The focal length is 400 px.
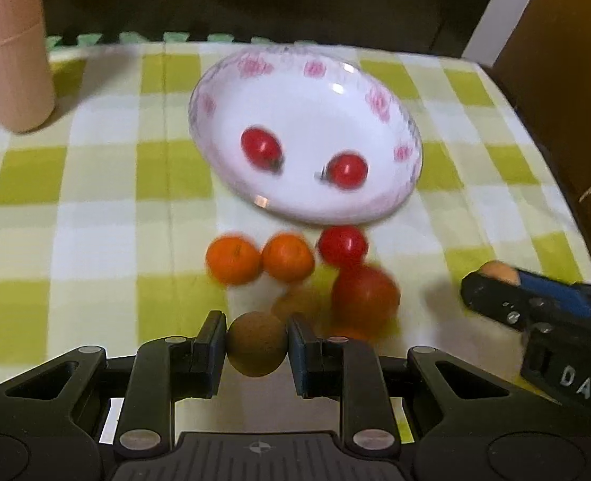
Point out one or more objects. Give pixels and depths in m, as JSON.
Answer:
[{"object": "brown longan", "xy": [256, 343], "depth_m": 0.140}]

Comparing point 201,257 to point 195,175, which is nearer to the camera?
point 201,257

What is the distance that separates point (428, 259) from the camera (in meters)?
0.287

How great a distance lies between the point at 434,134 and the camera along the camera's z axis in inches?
14.18

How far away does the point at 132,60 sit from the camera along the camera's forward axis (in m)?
0.318

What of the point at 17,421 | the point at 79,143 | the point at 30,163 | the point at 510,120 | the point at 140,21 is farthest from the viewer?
the point at 510,120

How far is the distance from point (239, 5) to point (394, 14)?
0.166 metres

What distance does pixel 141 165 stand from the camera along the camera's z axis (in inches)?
10.51

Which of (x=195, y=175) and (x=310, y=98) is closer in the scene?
(x=195, y=175)

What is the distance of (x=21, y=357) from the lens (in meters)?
0.179

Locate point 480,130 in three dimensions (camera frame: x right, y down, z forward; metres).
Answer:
(0.199, -0.114, 0.380)

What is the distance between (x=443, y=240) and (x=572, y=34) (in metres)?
0.739

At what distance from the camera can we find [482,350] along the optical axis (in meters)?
0.259

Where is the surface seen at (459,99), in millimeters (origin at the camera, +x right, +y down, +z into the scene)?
(185, -154, 396)

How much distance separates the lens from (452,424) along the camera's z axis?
0.210 ft

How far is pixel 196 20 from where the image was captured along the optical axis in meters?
0.344

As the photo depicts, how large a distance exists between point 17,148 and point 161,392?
10.63 inches

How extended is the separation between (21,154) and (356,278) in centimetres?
25.7
